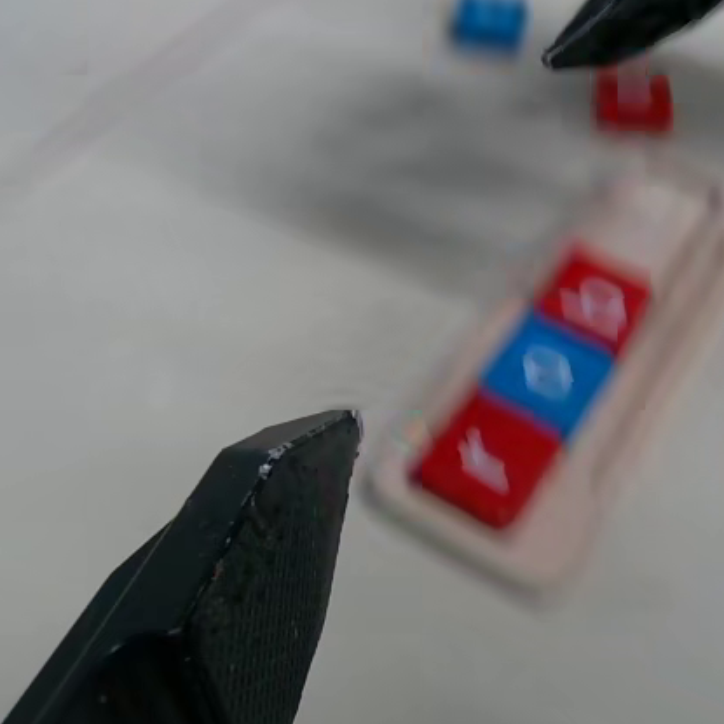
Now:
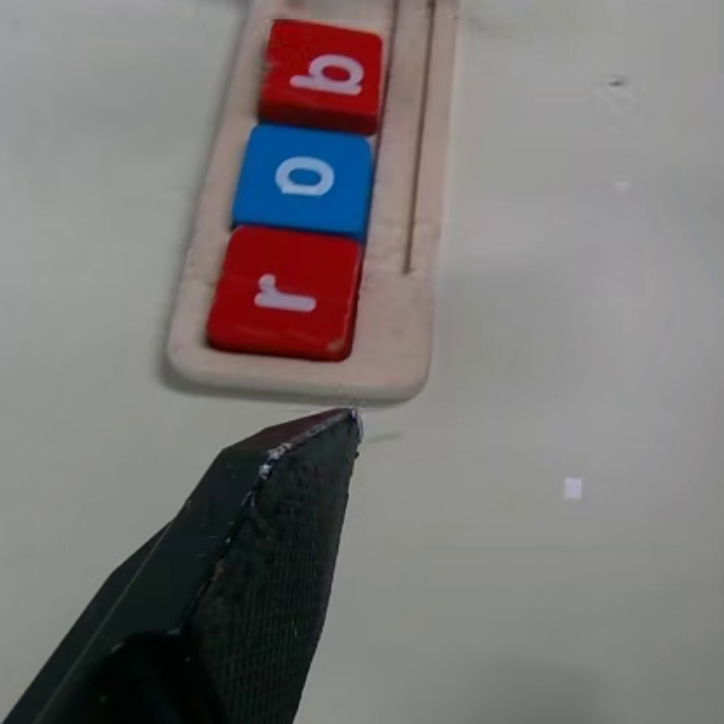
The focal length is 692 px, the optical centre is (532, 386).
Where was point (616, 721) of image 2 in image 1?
out of view
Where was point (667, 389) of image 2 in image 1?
out of view
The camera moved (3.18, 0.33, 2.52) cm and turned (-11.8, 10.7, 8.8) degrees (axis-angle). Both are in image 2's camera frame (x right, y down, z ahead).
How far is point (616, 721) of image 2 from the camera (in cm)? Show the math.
Match in image 1: out of view, so can't triangulate
Depth by eye ≈ 14.3 cm
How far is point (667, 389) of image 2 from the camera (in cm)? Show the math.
Match in image 1: out of view, so can't triangulate
Depth by eye ≈ 17.8 cm
